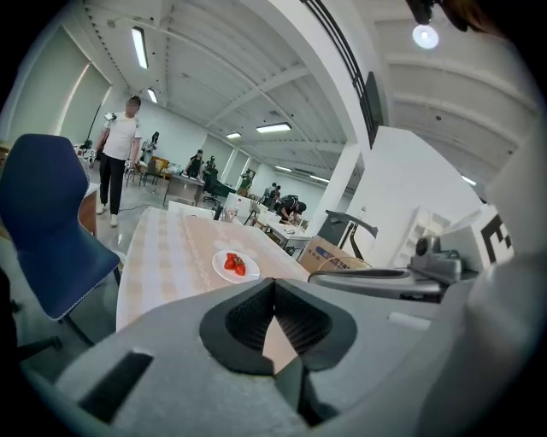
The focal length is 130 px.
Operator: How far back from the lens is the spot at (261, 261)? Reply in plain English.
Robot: From the lens, the spot at (261, 261) is about 48.1 cm away.
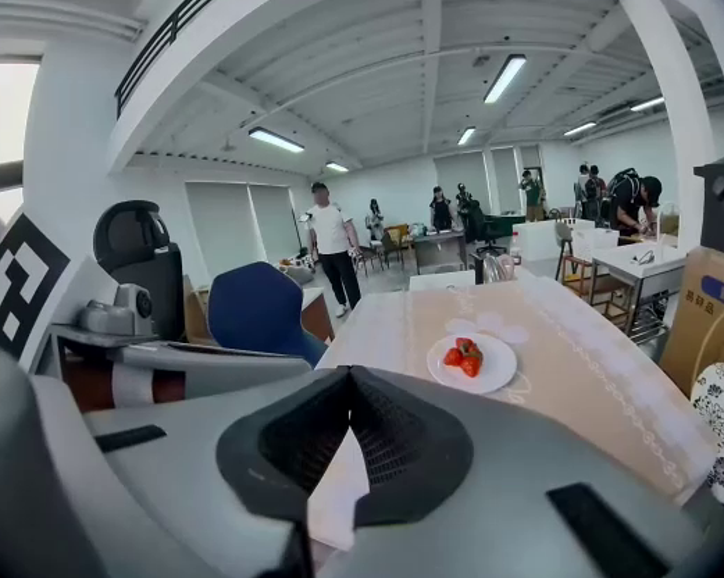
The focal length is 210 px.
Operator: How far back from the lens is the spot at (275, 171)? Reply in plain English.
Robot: From the lens, the spot at (275, 171) is about 452.8 cm away.
